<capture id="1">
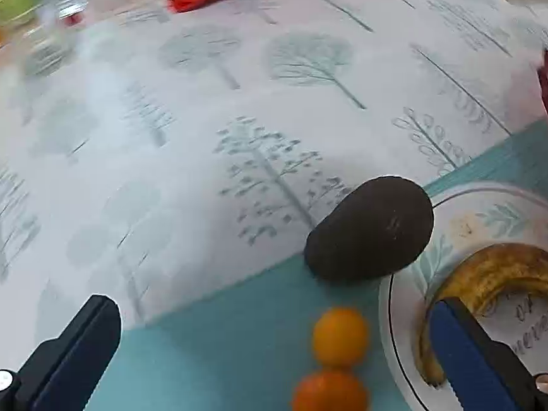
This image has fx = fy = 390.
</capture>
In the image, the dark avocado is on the right.
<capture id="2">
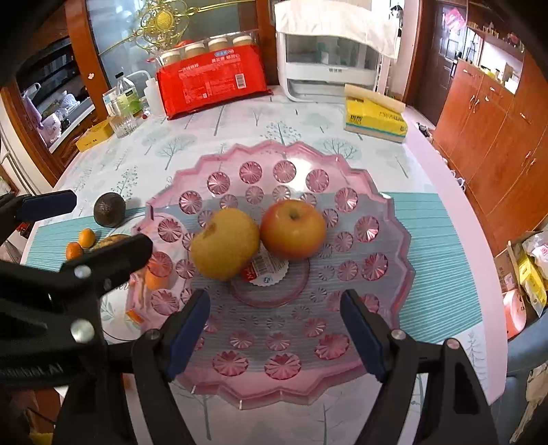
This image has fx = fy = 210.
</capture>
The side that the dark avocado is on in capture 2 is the left.
